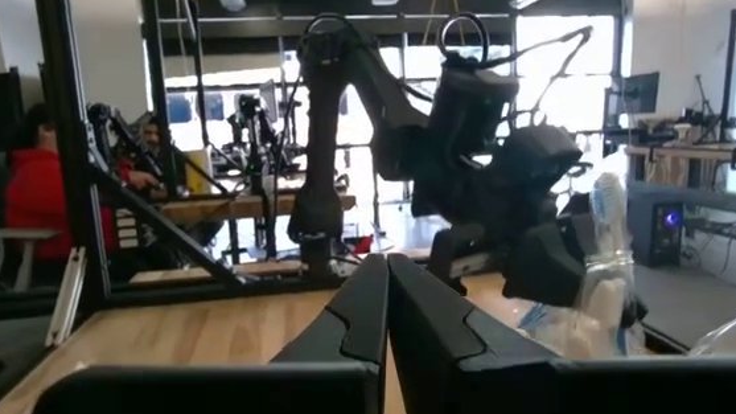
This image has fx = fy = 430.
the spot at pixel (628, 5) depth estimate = 173.4 inches
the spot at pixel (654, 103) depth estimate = 139.1 inches
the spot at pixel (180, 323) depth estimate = 23.8 inches
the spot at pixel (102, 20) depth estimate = 130.5 inches
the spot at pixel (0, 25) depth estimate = 118.5 inches
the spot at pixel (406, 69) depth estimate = 176.8 inches
